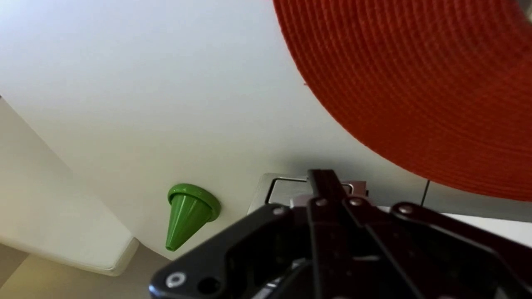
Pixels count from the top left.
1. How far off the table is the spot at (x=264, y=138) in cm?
about 0.0 cm
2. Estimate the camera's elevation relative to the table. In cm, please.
about 18.6 cm
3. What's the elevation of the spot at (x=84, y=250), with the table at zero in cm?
about 4.2 cm
